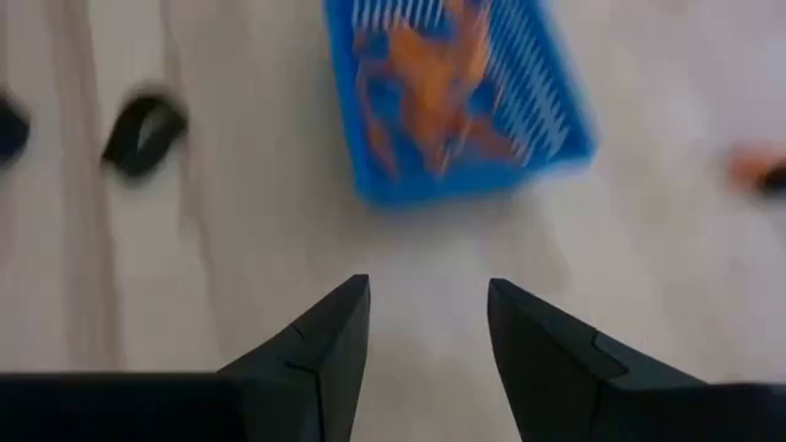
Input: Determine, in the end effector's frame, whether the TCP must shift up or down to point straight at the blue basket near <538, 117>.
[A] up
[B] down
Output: A
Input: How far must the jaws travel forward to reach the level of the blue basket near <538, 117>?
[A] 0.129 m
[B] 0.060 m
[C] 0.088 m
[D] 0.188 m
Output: A
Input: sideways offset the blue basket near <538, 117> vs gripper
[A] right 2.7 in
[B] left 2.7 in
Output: A
